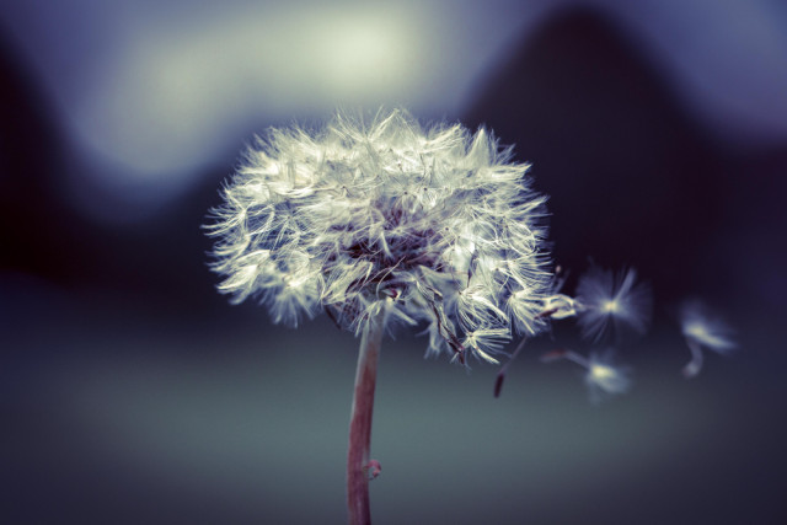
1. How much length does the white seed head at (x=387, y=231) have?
0.040 m.
